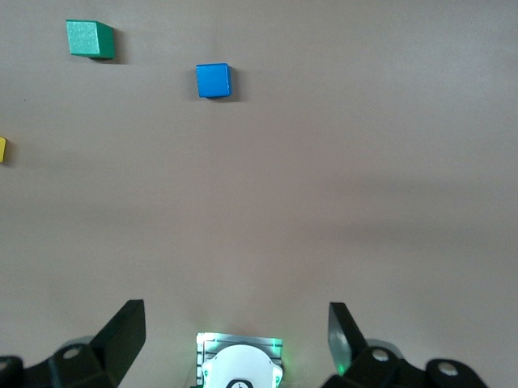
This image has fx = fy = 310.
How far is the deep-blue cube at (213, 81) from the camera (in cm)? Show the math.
Actual size ≈ 5.0 cm
Opposite edges: (212, 64), (215, 97)
Size in the image = √((215 - 212)² + (97 - 64)²) = 33 px
Depth = focal length · actual size / size in the image = 310 · 5.0 / 33 = 47.0 cm
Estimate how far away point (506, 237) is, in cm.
62.1
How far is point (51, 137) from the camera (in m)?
0.583
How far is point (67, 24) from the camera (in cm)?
47.8
